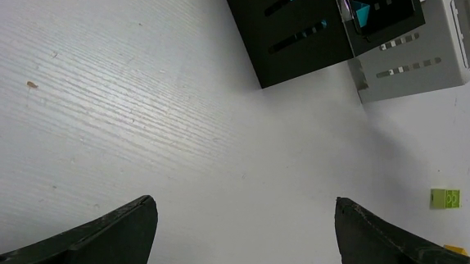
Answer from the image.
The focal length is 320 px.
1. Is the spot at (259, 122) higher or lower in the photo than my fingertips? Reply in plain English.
The spot at (259, 122) is higher in the photo.
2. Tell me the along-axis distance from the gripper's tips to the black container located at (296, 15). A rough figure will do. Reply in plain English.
The approach-axis offset between the TCP and the black container located at (296, 15) is 19 centimeters.
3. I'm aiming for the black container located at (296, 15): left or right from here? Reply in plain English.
Relative to my fingers, the black container located at (296, 15) is on my right.
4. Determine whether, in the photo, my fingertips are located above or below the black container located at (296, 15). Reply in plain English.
The fingertips appear below the black container located at (296, 15) in the photo.
